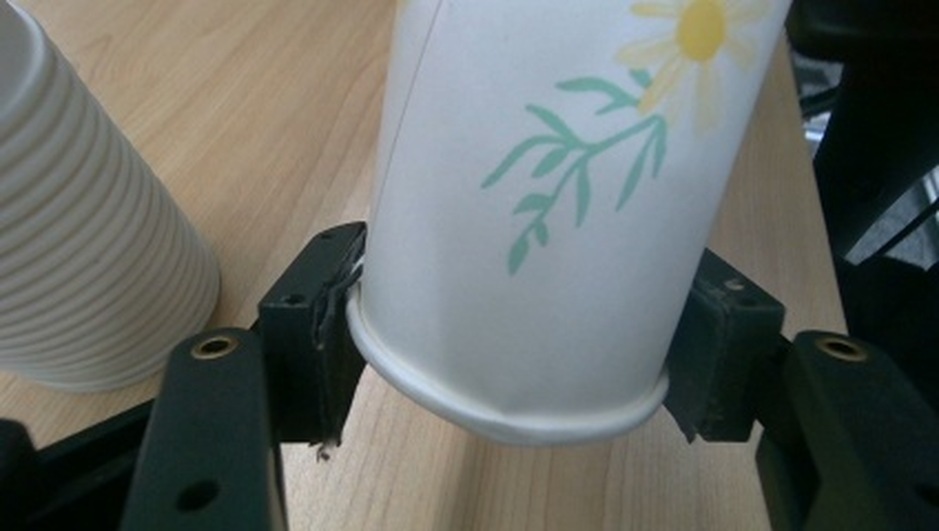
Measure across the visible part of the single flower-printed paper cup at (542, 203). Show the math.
Physical size ≈ 4.9 cm
Edges: (378, 175), (707, 231)
Apparent size = sqrt((707 - 378)^2 + (231 - 175)^2) = 334 px
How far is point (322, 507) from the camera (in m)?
0.15
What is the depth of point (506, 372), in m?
0.07
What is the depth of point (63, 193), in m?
0.11
